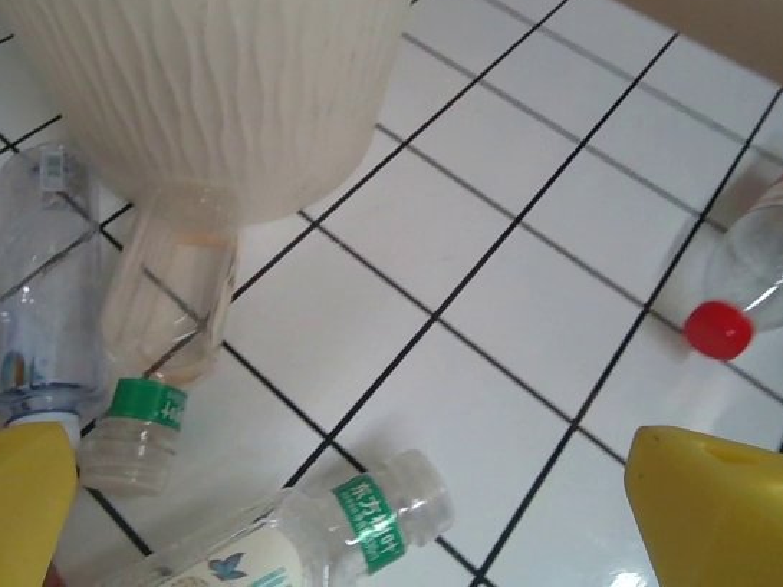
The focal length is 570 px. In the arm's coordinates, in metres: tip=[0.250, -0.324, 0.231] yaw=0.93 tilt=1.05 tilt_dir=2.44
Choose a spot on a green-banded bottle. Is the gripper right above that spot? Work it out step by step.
Green-banded bottle: pixel (165, 329)
Spot straight below the gripper: (308, 553)
Error right in the picture ≈ -0.086 m
Error up in the picture ≈ 0.122 m
Picture right, in the arm's axes = (cos(yaw), sin(yaw)) = (cos(0.93), sin(0.93)) = (0.598, 0.802)
Picture up, in the arm's axes = (-sin(yaw), cos(yaw)) = (-0.802, 0.598)
Move = error right * picture right + error up * picture up = -0.086 * (0.598, 0.802) + 0.122 * (-0.802, 0.598) = (-0.149, 0.004) m
New position = tip + move = (0.250, -0.324) + (-0.149, 0.004) = (0.101, -0.320) m
Length of the move = sqrt((-0.149)^2 + 0.004^2) = 0.149 m
Lined up (within 0.02 m)? 0.149 >= 0.02, so no
